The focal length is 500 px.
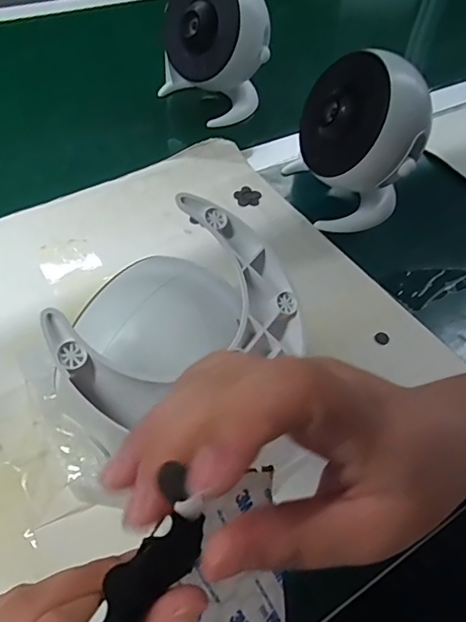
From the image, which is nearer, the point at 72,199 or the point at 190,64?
the point at 72,199

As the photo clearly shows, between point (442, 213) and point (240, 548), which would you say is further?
point (442, 213)

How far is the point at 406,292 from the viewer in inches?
16.85

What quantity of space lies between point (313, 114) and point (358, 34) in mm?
1243

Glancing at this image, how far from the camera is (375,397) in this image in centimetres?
15.1

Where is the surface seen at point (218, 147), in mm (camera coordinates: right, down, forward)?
(-15, -169, 513)

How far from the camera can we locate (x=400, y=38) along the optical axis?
1310mm

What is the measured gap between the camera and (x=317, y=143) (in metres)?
0.446

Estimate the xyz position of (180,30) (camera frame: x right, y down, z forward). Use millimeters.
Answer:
(-57, -303, 538)

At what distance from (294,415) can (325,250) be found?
34.3 centimetres

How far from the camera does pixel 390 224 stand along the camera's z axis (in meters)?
0.486

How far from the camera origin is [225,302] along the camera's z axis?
0.262m

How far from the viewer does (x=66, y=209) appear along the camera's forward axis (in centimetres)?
45.0

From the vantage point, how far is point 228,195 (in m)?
0.487

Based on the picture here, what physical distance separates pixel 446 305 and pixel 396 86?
18.3 cm

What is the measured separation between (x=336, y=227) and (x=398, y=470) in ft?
1.129

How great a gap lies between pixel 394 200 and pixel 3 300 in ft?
1.225

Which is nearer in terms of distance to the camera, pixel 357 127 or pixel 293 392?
pixel 293 392

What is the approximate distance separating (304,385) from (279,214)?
0.371 m

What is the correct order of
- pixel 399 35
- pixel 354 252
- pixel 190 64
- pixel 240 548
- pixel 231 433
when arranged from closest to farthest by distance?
1. pixel 231 433
2. pixel 240 548
3. pixel 354 252
4. pixel 190 64
5. pixel 399 35

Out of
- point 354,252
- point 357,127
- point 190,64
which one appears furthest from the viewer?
point 190,64

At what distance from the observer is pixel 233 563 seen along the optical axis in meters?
0.144

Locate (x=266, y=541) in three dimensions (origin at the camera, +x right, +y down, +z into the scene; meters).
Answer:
(0.010, 0.067, 0.145)
